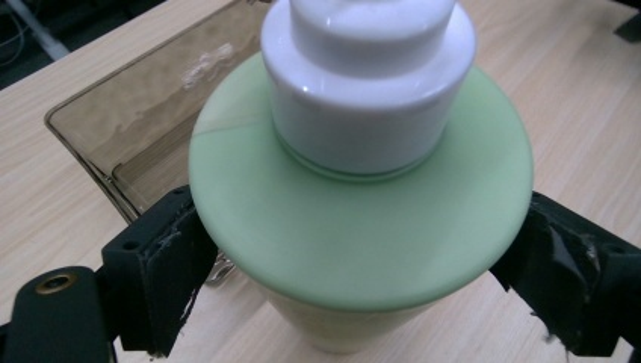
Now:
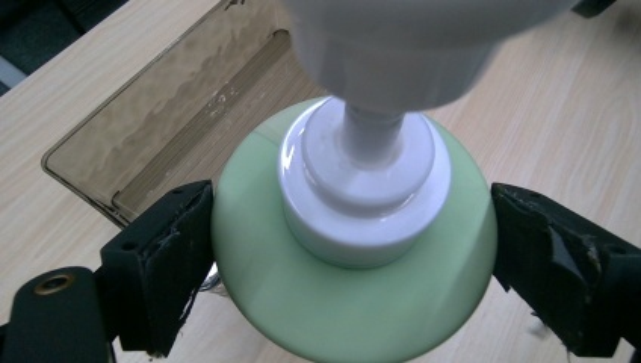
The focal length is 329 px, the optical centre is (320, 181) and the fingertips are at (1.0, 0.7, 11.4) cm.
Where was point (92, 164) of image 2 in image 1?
[99, 130]
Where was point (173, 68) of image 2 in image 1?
[190, 50]
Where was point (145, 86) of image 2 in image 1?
[161, 62]
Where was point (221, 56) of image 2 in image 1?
[242, 48]
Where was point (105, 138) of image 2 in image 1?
[115, 106]
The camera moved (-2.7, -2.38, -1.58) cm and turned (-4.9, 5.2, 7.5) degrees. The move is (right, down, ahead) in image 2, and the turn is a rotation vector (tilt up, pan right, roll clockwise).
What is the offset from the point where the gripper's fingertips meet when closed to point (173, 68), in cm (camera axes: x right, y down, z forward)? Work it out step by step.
In image 1: (190, 50)
Lens distortion: small
With the camera's turn undone = (190, 50) rotated by (4.9, -5.2, -7.5) degrees = (129, 31)
Disparity in x = 129 − 173 = -44 px
Pixels from centre = 129 − 320 = -191 px
Depth = (focal length × move right − pixels from centre × move ahead) / disparity = (329 × (-2.7) − (-191) × (-1.58)) / (-44) = (-888.3 − 301.78) / (-44) = -1190.08 / (-44) = 27.0 cm
Right of the camera = (x − centre x) × depth / focal length = (173 − 320) × 27.0 / 329 = -12.1 cm
Down from the camera = (y − centre y) × depth / focal length = (68 − 181) × 27.0 / 329 = -9.3 cm
Offset = (right, down, depth) − fingertips = (-12.1, -9.3, 27.0) − (1.0, 0.7, 11.4) = (-13.1, -10.0, 15.6) cm
If I closed now, would that point be between the fingertips? no
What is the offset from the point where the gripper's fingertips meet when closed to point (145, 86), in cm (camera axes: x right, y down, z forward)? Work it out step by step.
In image 1: (161, 62)
Lens distortion: small
With the camera's turn undone = (161, 62) rotated by (4.9, -5.2, -7.5) degrees = (98, 48)
Disparity in x = 98 − 145 = -47 px
Pixels from centre = 98 − 320 = -222 px
Depth = (focal length × move right − pixels from centre × move ahead) / disparity = (329 × (-2.7) − (-222) × (-1.58)) / (-47) = (-888.3 − 350.76) / (-47) = -1239.06 / (-47) = 26.4 cm
Right of the camera = (x − centre x) × depth / focal length = (145 − 320) × 26.4 / 329 = -14.0 cm
Down from the camera = (y − centre y) × depth / focal length = (86 − 181) × 26.4 / 329 = -7.6 cm
Offset = (right, down, depth) − fingertips = (-14.0, -7.6, 26.4) − (1.0, 0.7, 11.4) = (-15.0, -8.3, 15.0) cm
If I closed now, would that point be between the fingertips? no
